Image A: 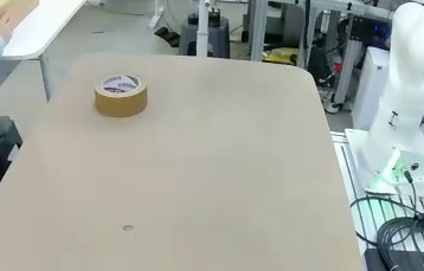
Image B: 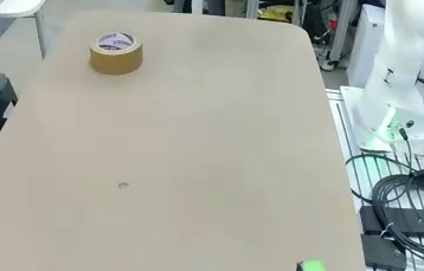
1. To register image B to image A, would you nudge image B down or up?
down
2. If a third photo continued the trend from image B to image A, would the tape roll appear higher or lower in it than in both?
lower
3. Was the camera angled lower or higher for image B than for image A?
lower
